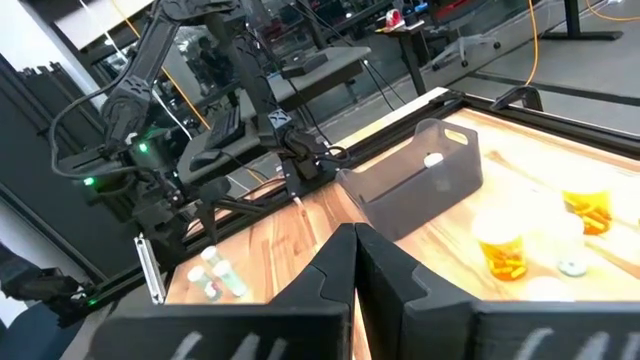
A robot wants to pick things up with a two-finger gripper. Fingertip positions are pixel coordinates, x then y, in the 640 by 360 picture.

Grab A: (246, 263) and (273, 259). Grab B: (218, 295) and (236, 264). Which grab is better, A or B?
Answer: B

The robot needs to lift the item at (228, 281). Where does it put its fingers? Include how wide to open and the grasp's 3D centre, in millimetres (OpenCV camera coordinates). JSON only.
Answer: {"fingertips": [[218, 289], [242, 267]], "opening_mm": 47, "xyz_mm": [-152, 155, 506]}

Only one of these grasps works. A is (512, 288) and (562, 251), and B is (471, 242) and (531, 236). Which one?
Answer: B

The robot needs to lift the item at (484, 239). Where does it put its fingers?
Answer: [[468, 251], [536, 240]]

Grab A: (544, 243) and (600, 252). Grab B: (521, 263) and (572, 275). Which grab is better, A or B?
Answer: A

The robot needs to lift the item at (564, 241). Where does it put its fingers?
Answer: [[542, 246], [601, 246]]

